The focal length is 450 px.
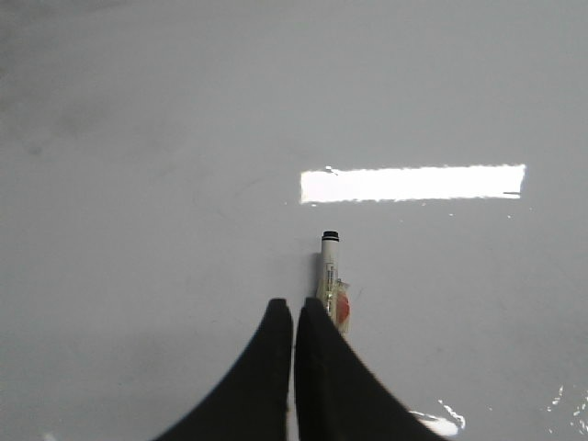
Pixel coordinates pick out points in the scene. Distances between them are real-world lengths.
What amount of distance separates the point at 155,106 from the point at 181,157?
0.07 meters

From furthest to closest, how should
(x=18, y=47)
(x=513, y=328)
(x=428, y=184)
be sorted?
(x=18, y=47) → (x=428, y=184) → (x=513, y=328)

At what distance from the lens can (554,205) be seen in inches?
17.64

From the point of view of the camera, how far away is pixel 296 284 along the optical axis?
0.41 meters

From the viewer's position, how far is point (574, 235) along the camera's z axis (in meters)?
0.44

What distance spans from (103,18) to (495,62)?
0.44 meters

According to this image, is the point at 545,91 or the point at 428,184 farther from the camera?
the point at 545,91

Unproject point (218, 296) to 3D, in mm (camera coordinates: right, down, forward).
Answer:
(-67, 83, 399)

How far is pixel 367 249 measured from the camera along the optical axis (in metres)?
0.42

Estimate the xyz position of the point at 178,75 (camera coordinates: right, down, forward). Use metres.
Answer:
(-0.125, -0.136, 0.489)

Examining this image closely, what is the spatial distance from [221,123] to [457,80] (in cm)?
26.3

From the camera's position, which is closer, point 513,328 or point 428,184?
point 513,328

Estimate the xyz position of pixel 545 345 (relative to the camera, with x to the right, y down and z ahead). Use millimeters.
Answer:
(217, 125, 397)

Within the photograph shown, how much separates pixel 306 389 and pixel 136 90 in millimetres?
454

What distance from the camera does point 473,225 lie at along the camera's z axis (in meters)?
0.44

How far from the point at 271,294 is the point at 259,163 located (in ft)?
0.43

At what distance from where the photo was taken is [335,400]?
71 millimetres

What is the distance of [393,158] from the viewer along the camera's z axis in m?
0.46

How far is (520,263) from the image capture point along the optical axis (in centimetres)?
42.4

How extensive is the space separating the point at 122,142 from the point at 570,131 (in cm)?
46.2

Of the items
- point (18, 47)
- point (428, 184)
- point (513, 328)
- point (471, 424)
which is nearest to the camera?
point (471, 424)

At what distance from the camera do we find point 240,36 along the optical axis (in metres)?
0.51
